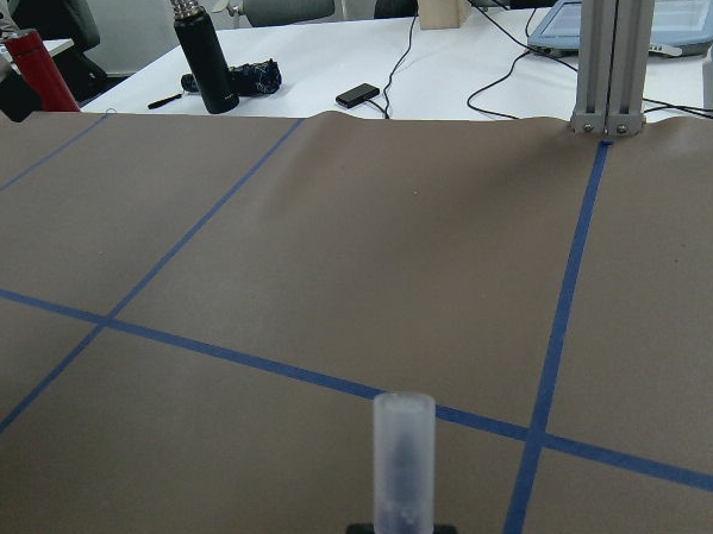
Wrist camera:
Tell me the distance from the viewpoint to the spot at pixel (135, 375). 46.8 cm
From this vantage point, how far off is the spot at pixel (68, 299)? 56.9 cm
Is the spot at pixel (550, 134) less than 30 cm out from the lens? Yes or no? no
